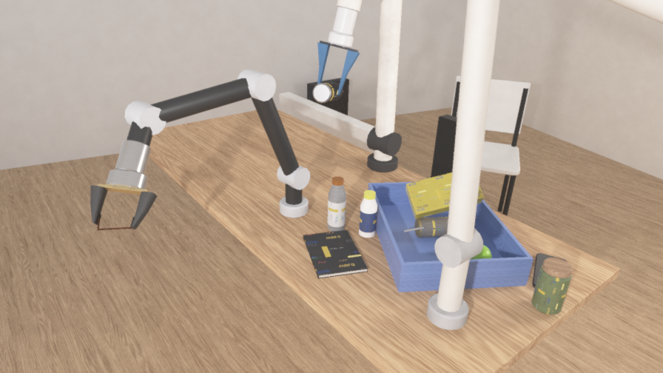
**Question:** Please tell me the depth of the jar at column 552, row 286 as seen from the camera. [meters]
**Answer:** The camera's distance to the jar at column 552, row 286 comes out to 0.95 metres.

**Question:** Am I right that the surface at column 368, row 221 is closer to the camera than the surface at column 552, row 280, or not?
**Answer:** no

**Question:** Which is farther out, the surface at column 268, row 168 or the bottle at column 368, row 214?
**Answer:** Of the surface at column 268, row 168 and the bottle at column 368, row 214, the one farther from the camera is the surface at column 268, row 168.

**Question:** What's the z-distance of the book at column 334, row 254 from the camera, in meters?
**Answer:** The camera is separated from the book at column 334, row 254 by 1.15 metres.

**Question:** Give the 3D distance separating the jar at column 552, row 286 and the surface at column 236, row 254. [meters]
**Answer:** In the real scene, the jar at column 552, row 286 and the surface at column 236, row 254 are separated by 1.89 metres, point to point.

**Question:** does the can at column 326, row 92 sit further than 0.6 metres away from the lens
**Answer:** yes

